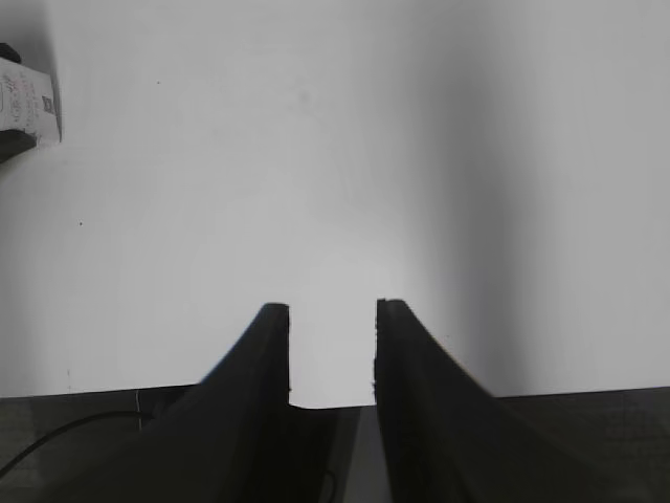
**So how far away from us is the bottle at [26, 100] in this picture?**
Close to 338 mm.

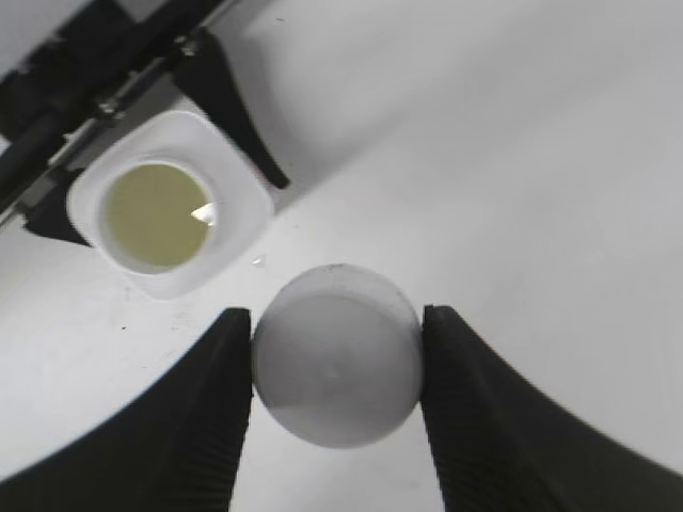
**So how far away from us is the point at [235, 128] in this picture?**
Close to 220 mm.

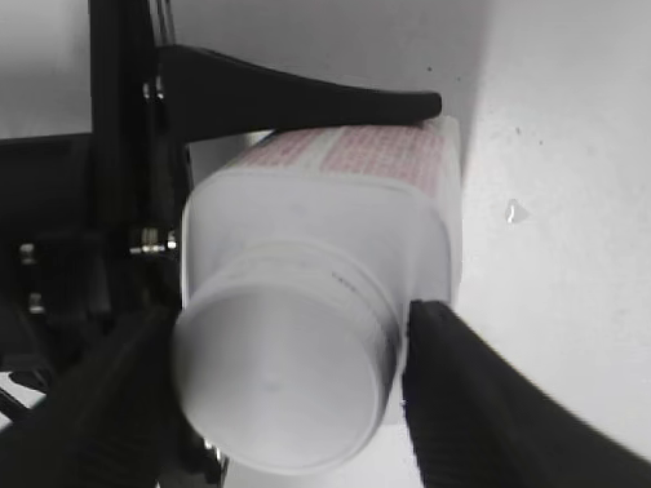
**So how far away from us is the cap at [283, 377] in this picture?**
Close to 104 mm.

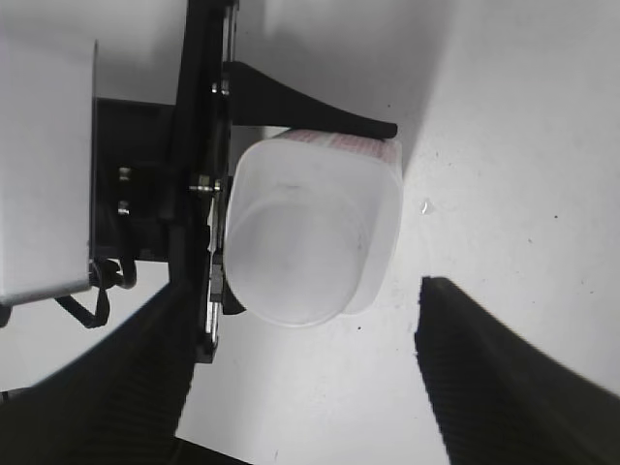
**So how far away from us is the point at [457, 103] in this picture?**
Close to 222 mm.

